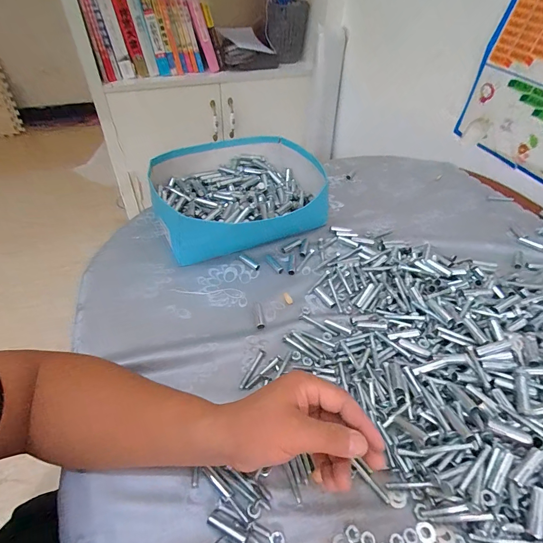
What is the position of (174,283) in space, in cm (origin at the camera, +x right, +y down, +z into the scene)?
(-14.8, 1.8, 50.6)

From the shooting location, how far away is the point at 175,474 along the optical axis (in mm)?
330

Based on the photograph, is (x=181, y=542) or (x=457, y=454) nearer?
(x=181, y=542)

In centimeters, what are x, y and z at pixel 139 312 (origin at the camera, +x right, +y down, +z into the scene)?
(-18.6, 5.8, 46.6)

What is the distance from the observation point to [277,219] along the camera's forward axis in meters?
0.513

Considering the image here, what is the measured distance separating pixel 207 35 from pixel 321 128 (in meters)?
0.523

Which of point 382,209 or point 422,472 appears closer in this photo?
point 422,472

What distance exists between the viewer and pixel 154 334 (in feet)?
1.434

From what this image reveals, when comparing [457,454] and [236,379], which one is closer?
[457,454]

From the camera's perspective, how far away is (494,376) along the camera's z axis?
0.395m

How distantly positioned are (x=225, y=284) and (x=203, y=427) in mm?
262

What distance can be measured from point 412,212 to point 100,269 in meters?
0.578

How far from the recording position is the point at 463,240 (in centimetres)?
60.6

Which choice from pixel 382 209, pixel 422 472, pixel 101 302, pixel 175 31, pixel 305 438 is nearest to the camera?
pixel 305 438

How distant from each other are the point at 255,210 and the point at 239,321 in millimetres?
195

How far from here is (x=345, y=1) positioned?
1.079 metres

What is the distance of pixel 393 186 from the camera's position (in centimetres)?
72.1

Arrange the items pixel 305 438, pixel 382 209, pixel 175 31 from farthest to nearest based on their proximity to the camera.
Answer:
pixel 175 31
pixel 382 209
pixel 305 438

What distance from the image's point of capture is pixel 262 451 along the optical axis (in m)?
0.268

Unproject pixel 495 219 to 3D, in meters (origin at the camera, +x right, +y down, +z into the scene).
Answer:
(0.436, -0.101, 0.647)

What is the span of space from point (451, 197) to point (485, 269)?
0.746ft

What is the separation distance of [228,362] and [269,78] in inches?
44.54

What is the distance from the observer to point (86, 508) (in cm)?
30.9
